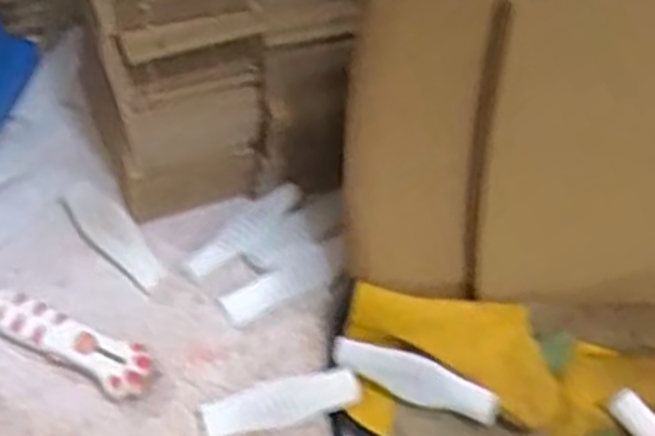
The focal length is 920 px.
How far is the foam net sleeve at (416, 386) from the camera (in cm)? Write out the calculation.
Opposite edges: (333, 351), (499, 406)
True size ≈ 9.7 cm
Apparent size = √((499 − 333)² + (406 − 351)²) = 175 px
Distance from the camera = focal length × true size ÷ apparent size = 920 × 9.7 ÷ 175 = 51.0 cm
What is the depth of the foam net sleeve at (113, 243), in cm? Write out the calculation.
Opposite edges: (66, 189), (163, 277)
True size ≈ 8.4 cm
Apparent size = √((163 − 66)² + (277 − 189)²) = 131 px
Distance from the camera = focal length × true size ÷ apparent size = 920 × 8.4 ÷ 131 = 59.0 cm
